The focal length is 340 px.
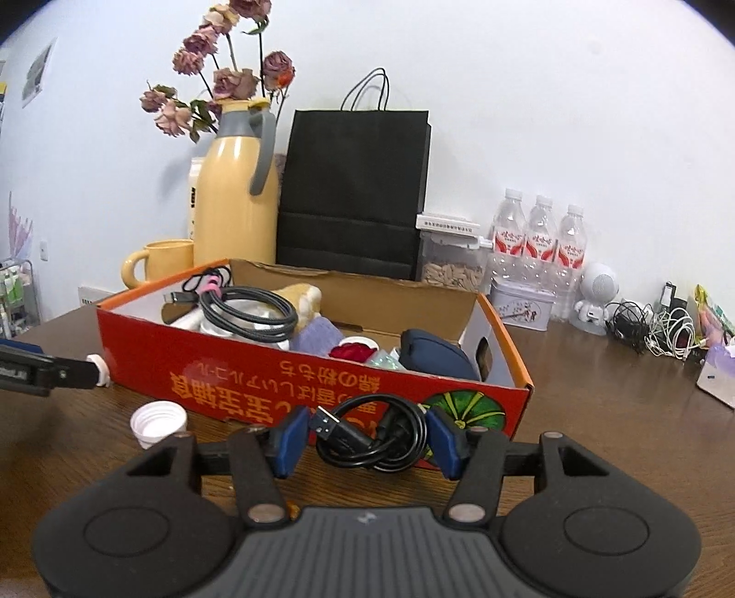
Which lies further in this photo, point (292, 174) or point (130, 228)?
point (130, 228)

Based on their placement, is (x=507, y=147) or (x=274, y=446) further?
(x=507, y=147)

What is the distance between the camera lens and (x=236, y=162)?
0.43 metres

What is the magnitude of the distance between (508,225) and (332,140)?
35.0 centimetres

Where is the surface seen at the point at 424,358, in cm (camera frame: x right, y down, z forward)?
(3.9, 1.8, 23.9)

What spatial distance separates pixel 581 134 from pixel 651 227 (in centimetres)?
24.3

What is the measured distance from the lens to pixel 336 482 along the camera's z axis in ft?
0.62

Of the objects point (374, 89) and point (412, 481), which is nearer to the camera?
point (412, 481)

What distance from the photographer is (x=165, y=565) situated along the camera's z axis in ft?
0.12

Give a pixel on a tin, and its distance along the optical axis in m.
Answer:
(519,305), 0.509 m

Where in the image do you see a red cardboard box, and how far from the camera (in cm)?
[321, 375], 19.1 cm

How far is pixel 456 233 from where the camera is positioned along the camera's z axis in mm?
485

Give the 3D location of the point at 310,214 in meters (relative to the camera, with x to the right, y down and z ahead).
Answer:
(-0.102, -0.208, 0.574)

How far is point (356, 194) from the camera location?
0.54 meters

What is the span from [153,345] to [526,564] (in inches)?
9.78

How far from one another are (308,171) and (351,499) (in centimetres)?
54.1

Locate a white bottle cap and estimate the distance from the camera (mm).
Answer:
(158, 422), 189 mm

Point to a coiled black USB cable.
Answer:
(372, 436)

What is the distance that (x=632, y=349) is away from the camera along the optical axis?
1.619 ft

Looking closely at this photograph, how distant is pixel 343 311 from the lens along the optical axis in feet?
1.37

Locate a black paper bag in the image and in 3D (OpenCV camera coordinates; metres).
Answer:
[353, 193], at (-0.024, -0.232, 0.544)

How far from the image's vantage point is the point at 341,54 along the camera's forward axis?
543mm
